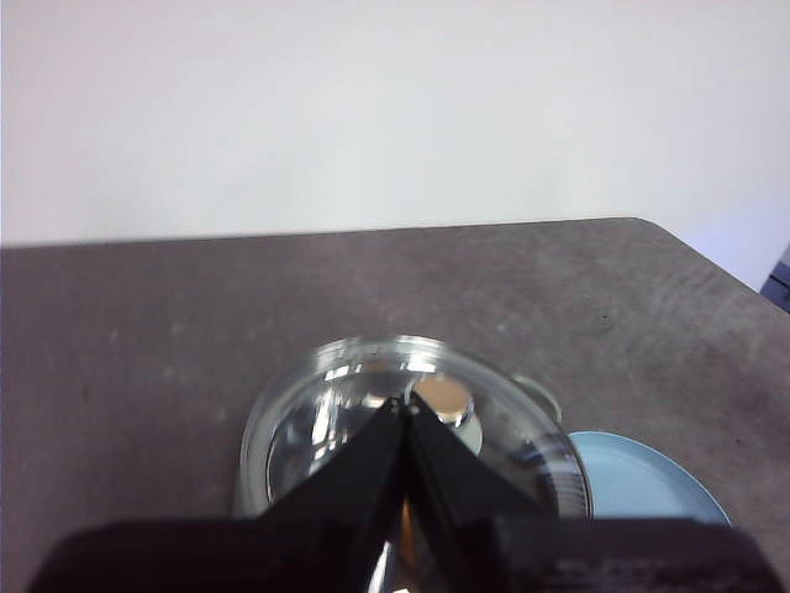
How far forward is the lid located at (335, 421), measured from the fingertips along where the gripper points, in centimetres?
27.2 cm.
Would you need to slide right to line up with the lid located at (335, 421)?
No.
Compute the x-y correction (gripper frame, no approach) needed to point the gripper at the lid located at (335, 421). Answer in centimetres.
5.6 cm to the left, 18.0 cm down.
